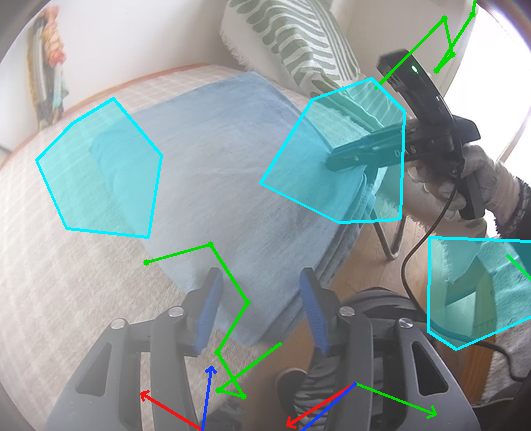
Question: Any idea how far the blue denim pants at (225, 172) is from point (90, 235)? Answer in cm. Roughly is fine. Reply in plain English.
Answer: 14 cm or so.

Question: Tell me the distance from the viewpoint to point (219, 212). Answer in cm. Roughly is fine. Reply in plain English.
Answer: Roughly 14 cm.

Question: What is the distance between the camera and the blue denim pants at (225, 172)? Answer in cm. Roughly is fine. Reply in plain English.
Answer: I'd estimate 15 cm.

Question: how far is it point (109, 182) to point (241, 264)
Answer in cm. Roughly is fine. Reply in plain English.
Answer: Straight line: 13 cm.

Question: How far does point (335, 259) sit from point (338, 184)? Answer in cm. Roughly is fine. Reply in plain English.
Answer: Around 7 cm.

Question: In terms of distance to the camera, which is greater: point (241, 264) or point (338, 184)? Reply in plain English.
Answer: Probably point (338, 184).

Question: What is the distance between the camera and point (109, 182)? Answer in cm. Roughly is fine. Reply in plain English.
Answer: Estimated at 13 cm.

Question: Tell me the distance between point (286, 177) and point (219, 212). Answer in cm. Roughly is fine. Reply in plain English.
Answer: Around 6 cm, point to point.

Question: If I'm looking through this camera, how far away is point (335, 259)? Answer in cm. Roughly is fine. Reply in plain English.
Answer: About 16 cm from the camera.

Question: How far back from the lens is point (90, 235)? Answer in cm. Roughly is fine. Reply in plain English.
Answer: The camera is 13 cm from point (90, 235).

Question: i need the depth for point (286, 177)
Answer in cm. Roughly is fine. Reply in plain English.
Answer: Roughly 17 cm.

